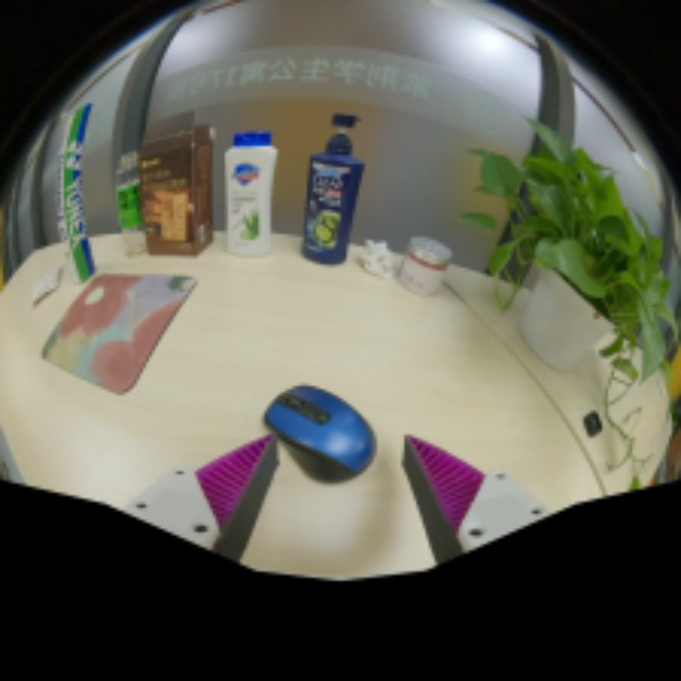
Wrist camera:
Prompt: Could you tell me the width of the mouse, in cm?
Response: 4.9 centimetres

Prompt: What's the range from the camera to the mouse, in cm?
Response: 18.6 centimetres

